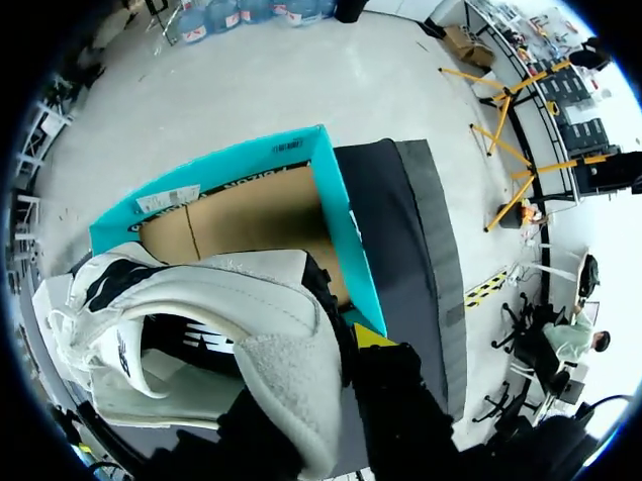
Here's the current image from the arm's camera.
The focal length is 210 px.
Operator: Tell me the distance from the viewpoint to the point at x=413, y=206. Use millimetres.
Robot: 417 millimetres
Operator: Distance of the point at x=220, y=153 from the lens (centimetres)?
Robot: 21.8 centimetres
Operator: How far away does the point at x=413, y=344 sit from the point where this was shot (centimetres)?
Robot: 41.9 centimetres
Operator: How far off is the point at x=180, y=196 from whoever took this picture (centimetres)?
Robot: 28.9 centimetres
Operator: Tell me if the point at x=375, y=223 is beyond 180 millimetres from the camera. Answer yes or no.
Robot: Yes
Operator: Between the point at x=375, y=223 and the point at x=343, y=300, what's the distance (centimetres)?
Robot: 16.1 centimetres
